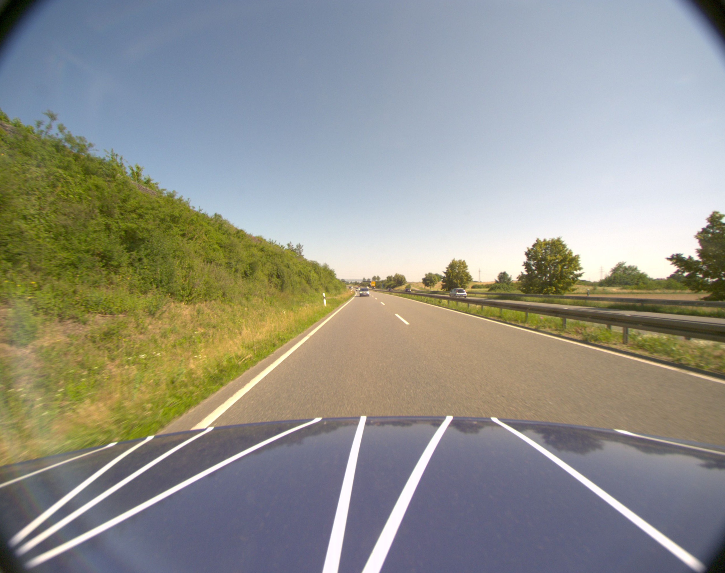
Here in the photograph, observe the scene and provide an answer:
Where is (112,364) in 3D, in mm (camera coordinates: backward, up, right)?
(-5332, -1565, -5274)

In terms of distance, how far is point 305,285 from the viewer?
27464 mm

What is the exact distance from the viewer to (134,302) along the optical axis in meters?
7.54

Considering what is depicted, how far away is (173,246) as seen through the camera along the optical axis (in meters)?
10.8

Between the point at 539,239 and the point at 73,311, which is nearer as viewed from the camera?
the point at 73,311

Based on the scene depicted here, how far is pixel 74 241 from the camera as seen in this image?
6.65 m

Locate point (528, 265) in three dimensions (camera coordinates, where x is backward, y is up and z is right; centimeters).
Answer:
(-2979, 274, 1928)

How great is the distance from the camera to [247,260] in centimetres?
1664

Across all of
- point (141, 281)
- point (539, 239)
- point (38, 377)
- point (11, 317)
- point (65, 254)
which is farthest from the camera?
point (539, 239)

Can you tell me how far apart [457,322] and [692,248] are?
20.1m

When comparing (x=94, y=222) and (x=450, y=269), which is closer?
(x=94, y=222)

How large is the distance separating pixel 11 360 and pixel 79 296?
7.41 feet

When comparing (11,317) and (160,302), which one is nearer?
(11,317)

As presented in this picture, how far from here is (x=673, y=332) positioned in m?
5.19

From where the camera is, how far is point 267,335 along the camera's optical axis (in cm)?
859

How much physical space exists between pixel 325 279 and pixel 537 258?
101 ft

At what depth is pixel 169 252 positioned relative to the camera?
958 cm

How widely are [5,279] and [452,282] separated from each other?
59.8 metres

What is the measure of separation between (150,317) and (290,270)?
14994 mm

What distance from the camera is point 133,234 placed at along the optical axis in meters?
8.01

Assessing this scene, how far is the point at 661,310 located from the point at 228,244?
25.7 m

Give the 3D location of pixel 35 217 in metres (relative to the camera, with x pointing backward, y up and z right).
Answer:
(-6.08, 1.71, -7.84)

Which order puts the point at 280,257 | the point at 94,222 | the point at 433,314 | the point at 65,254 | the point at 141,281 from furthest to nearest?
1. the point at 280,257
2. the point at 433,314
3. the point at 141,281
4. the point at 94,222
5. the point at 65,254
